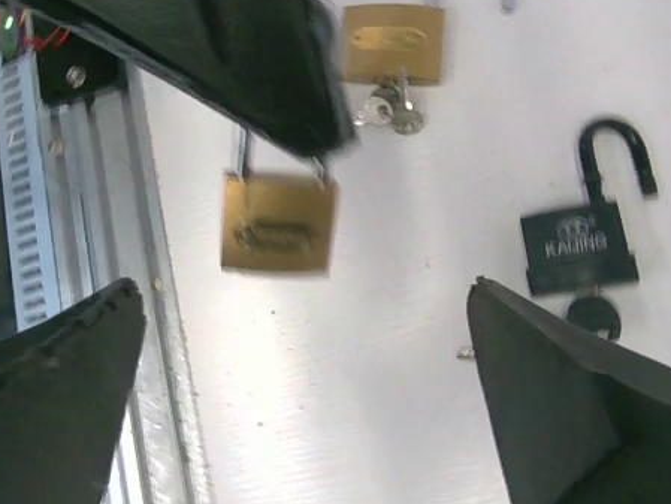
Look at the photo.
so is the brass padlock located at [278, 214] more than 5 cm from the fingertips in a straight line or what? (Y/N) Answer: N
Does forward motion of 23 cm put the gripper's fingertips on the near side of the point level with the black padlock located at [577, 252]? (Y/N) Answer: N
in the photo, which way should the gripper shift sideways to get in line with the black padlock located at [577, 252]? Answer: Right
